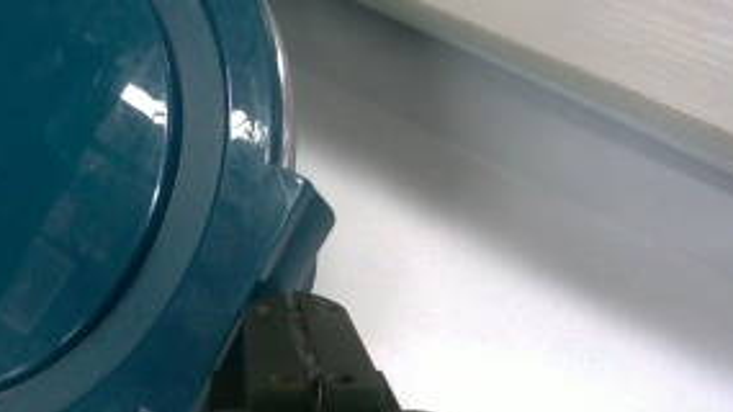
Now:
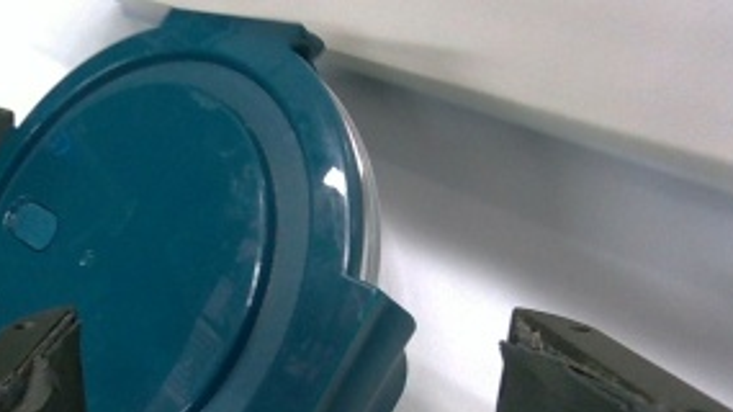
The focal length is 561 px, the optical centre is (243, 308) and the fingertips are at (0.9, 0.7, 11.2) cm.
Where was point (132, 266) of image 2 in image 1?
out of view
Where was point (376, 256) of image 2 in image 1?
[292, 144]
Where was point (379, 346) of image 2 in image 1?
[302, 241]
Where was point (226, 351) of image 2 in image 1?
[131, 253]
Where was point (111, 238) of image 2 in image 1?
out of view
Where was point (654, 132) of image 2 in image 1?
[526, 37]
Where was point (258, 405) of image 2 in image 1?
[175, 308]
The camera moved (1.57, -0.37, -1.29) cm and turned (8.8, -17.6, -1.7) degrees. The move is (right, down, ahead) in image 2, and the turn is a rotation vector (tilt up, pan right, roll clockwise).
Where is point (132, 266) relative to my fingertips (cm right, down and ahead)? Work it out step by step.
Match in image 1: out of view, so can't triangulate
Estimated depth ≈ 14.0 cm
Right of the camera = (x - centre x) · depth / focal length = (132 - 243) · 14.0 / 561 = -2.8 cm
Down from the camera = (y - centre y) · depth / focal length = (266 - 308) · 14.0 / 561 = -1.0 cm
From the fingertips = (right, down, depth) - fingertips = (-2.8, -1.0, 14.0) - (0.9, 0.7, 11.2) = (-3.7, -1.7, 2.8) cm
Between the fingers? no
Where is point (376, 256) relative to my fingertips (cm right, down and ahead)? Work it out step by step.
Match in image 1: (292, 144)
Lens distortion: small
Without the rotation = (292, 144) rotated by (-8.8, 17.6, 1.7) degrees = (476, 230)
Disparity in x = 476 - 376 = 100 px
Pixels from centre = 476 - 243 = 233 px
Depth = (focal length · move right - pixels from centre · move ahead) / disparity = (561 · 1.57 - 233 · (-1.29)) / 100 = (880.77 - (-300.57)) / 100 = 1181.34 / 100 = 11.8 cm
Right of the camera = (x - centre x) · depth / focal length = (376 - 243) · 11.8 / 561 = 2.8 cm
Down from the camera = (y - centre y) · depth / focal length = (256 - 308) · 11.8 / 561 = -1.1 cm
From the fingertips = (right, down, depth) - fingertips = (2.8, -1.1, 11.8) - (0.9, 0.7, 11.2) = (1.9, -1.8, 0.6) cm
Between the fingers? maybe
